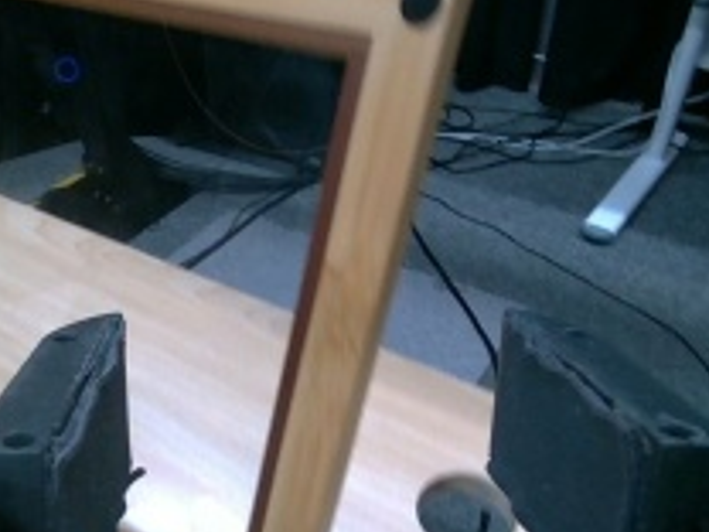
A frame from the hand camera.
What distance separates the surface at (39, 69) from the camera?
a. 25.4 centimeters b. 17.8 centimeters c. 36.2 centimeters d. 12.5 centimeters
a
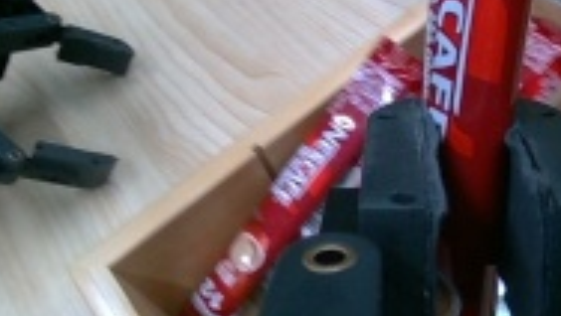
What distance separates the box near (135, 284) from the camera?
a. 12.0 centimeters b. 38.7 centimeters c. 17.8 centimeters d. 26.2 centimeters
d
